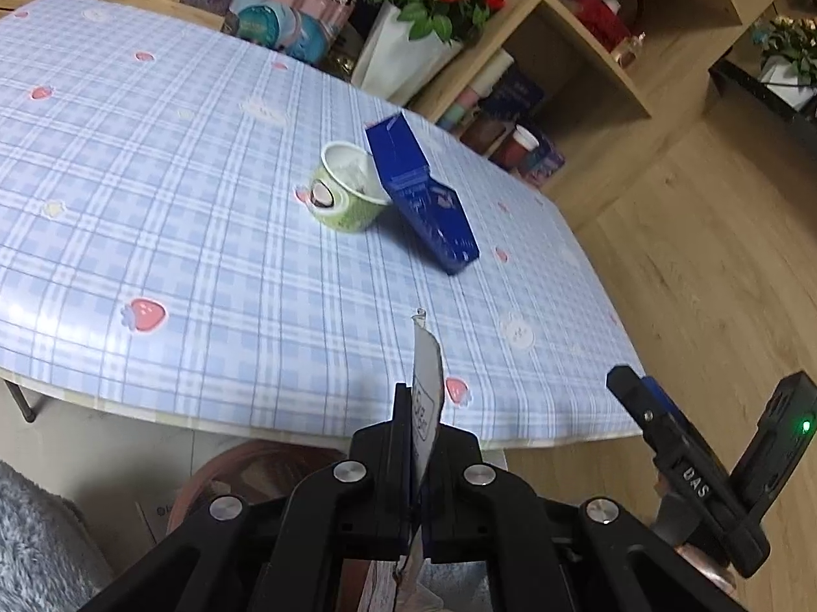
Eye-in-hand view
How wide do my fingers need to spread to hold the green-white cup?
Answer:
7.4 cm.
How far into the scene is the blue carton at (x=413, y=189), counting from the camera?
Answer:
33.4 cm.
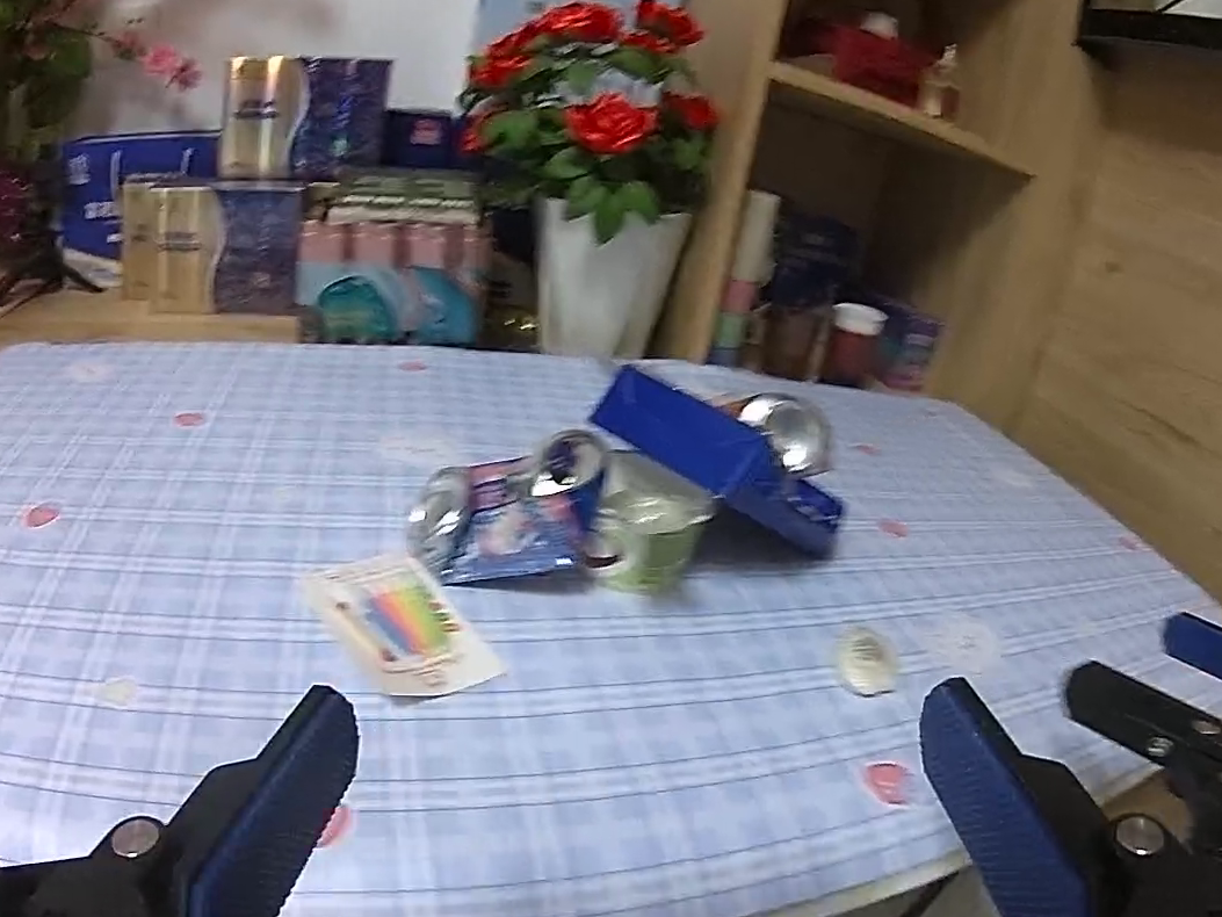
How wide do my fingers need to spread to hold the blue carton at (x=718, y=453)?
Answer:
4.2 cm.
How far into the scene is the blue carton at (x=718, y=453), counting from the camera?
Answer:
37.6 cm.
